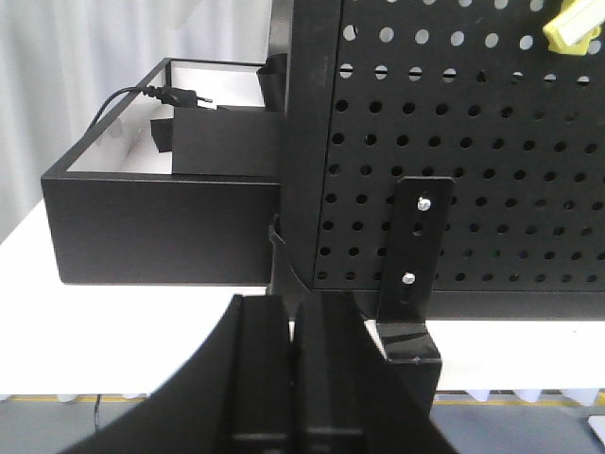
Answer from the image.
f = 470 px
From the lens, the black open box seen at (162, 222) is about 0.28 metres away.
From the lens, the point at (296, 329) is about 0.10 metres away.
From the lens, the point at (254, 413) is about 0.07 metres away.
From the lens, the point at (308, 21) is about 0.20 metres away.
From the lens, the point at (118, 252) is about 0.29 metres away.
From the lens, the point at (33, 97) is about 0.92 metres away.
